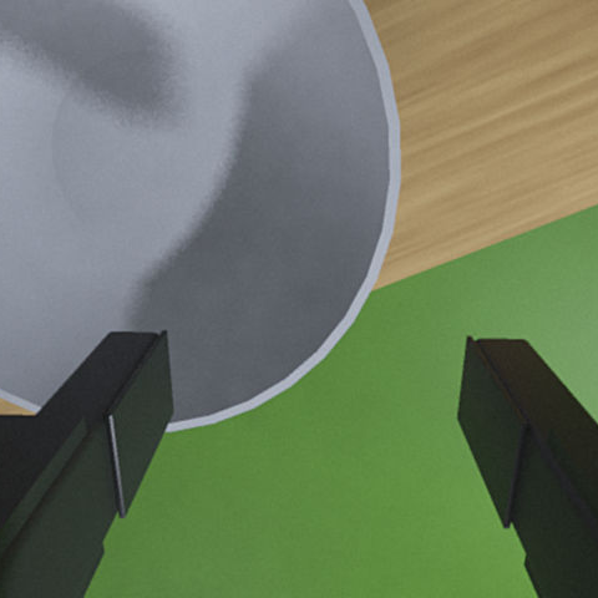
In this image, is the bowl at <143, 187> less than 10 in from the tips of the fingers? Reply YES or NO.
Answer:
YES
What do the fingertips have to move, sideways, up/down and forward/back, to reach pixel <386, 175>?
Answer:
1 in right; 2 in up; 2 in forward
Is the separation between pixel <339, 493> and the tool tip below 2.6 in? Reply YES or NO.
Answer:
NO
